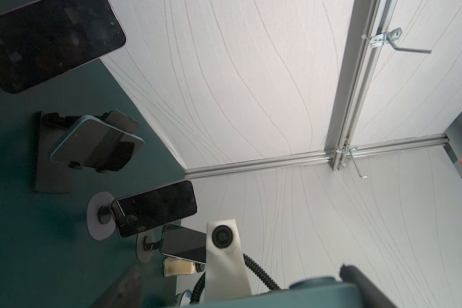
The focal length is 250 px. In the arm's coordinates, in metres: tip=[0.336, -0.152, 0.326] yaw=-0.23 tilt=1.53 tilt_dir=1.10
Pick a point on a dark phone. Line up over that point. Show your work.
Dark phone: at (55, 34)
Where the gripper would land: (238, 284)
Error right in the image ≈ -0.044 m
Error up in the image ≈ 0.243 m
Image right, in the arm's axes = (cos(yaw), sin(yaw)) = (cos(-0.23), sin(-0.23)) = (0.974, -0.228)
Image up, in the arm's axes = (-sin(yaw), cos(yaw)) = (0.228, 0.974)
Move = error right × image right + error up × image up = -0.044 × (0.974, -0.228) + 0.243 × (0.228, 0.974) = (0.013, 0.247) m
Target = tip + move = (0.336, -0.152) + (0.013, 0.247) = (0.349, 0.095) m
Distance to move = √(0.013² + 0.247²) = 0.247 m
Lined up to begin with (within 0.02 m)? 0.247 ≥ 0.02, so no
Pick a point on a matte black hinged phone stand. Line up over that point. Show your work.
Matte black hinged phone stand: at (53, 174)
Where the gripper would land: (238, 284)
Error right in the image ≈ 0.124 m, ignoring height (the point only appears left of the landing spot because of the viewpoint)
Error up in the image ≈ 0.218 m
Image right, in the arm's axes = (cos(yaw), sin(yaw)) = (cos(-0.23), sin(-0.23)) = (0.974, -0.228)
Image up, in the arm's axes = (-sin(yaw), cos(yaw)) = (0.228, 0.974)
Move = error right × image right + error up × image up = 0.124 × (0.974, -0.228) + 0.218 × (0.228, 0.974) = (0.170, 0.184) m
Target = tip + move = (0.336, -0.152) + (0.170, 0.184) = (0.506, 0.032) m
Distance to move = √(0.170² + 0.184²) = 0.251 m
Lined up to begin with (within 0.02 m)? 0.251 ≥ 0.02, so no
